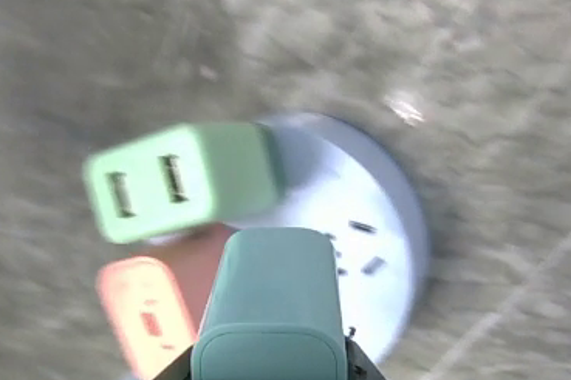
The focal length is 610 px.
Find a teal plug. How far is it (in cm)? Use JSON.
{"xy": [266, 360], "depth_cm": 10.5}
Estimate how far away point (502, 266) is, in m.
0.21
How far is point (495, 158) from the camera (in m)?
0.20
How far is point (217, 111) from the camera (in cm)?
23.3
